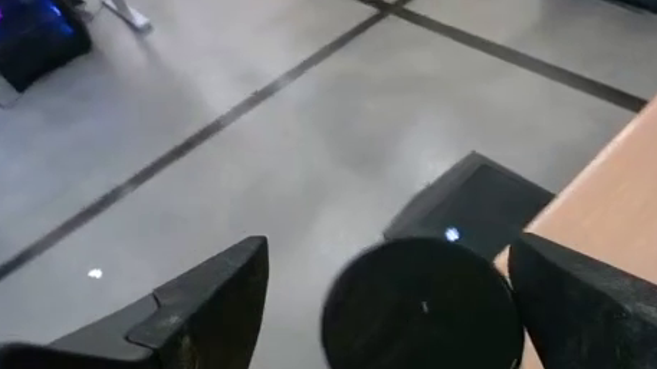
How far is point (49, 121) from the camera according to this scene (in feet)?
7.240

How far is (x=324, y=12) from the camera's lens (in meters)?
2.273

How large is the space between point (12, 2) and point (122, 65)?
1.901 feet

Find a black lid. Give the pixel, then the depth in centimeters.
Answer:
(421,341), 9.8 centimeters

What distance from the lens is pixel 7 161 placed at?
6.812 feet

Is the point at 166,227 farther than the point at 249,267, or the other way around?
the point at 166,227

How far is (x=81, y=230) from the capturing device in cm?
168.3

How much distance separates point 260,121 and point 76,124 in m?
0.928

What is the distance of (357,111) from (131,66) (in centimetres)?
130.3

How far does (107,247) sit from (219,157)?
1.623ft

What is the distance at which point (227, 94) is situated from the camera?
201.8 centimetres

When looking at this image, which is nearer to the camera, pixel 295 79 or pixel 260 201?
pixel 260 201

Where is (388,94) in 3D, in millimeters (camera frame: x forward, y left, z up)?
(1776, -233, 348)

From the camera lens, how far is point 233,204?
1.596 meters

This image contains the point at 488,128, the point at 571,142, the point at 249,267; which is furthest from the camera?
the point at 488,128

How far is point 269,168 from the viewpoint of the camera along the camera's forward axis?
1.664 meters

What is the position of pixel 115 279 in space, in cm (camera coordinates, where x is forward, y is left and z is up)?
(150.3, 67.7, -30.2)

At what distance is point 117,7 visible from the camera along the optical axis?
2.684 metres
